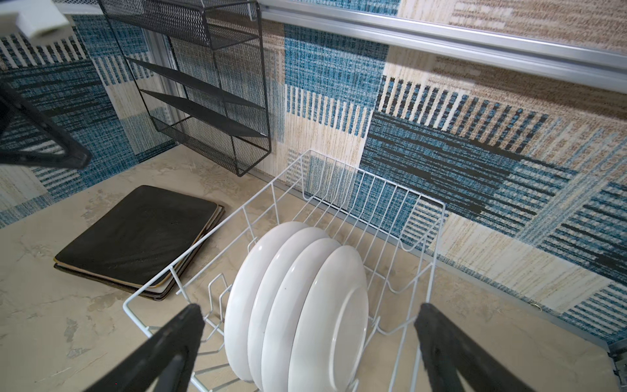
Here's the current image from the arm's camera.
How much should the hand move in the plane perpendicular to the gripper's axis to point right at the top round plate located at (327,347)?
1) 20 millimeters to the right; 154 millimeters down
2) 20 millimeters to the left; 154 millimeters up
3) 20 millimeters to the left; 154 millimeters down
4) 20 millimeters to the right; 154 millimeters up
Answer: 1
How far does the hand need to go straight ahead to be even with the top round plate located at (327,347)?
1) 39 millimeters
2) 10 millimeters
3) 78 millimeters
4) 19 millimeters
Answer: 3
